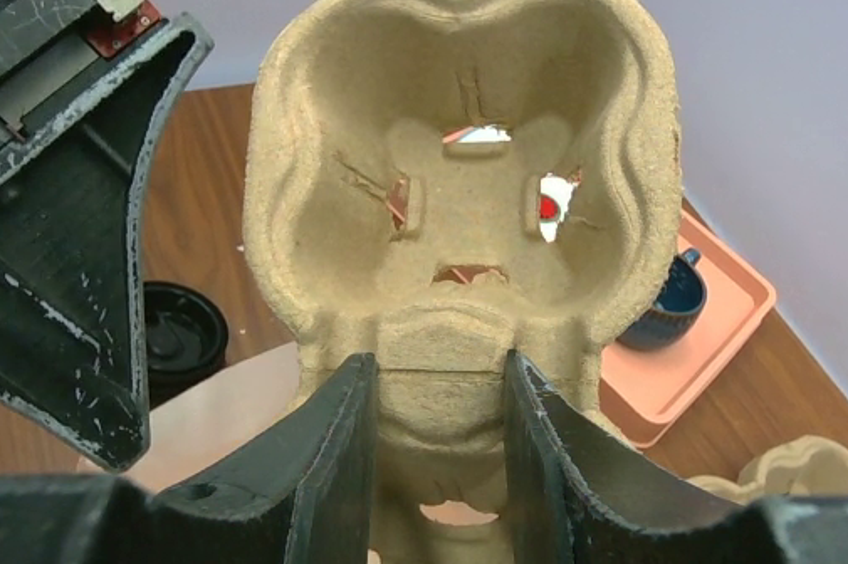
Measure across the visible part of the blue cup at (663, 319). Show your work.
True span: about 8.3 cm
Endpoints: (642, 350), (697, 272)
Span in pixels = sqrt((697 - 642)^2 + (350 - 272)^2) = 95 px
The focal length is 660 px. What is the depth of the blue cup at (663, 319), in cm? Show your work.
Depth = focal length * true span / span in pixels = 660 * 8.3 / 95 = 57.7 cm
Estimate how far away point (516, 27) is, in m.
0.170
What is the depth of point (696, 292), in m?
0.565
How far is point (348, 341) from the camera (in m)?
0.154
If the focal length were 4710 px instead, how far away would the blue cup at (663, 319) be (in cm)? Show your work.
Depth = focal length * true span / span in pixels = 4710 * 8.3 / 95 = 411.5 cm
